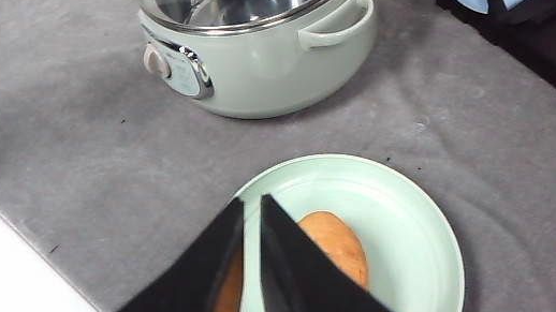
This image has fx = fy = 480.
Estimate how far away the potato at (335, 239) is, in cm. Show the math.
Physical span ≈ 5.9 cm
Edges: (311, 213), (368, 273)
Span in pixels = √((368 − 311)² + (273 − 213)²) = 83 px
Distance from the camera = focal length × physical span / span in pixels = 480 × 5.9 / 83 = 34.1 cm
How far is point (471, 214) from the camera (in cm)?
40.2
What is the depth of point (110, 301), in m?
0.420
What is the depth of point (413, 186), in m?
0.403
